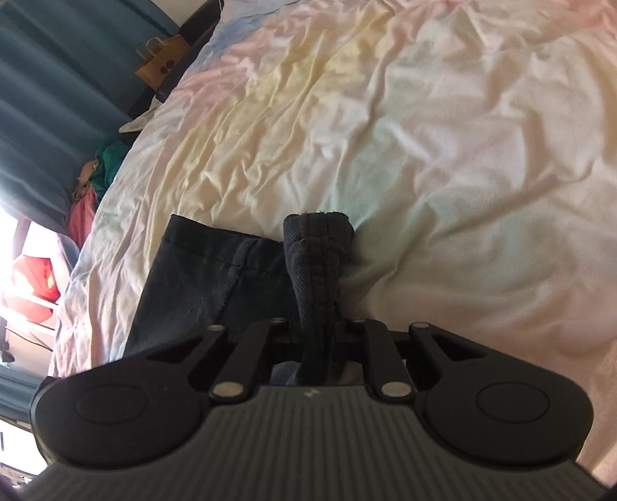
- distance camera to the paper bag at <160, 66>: 1.156 metres
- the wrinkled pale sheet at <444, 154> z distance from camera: 0.154 metres
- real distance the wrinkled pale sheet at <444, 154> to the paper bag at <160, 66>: 1.608 metres
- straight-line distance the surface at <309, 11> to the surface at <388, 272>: 0.474 metres
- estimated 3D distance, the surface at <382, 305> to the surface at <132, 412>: 0.123 metres
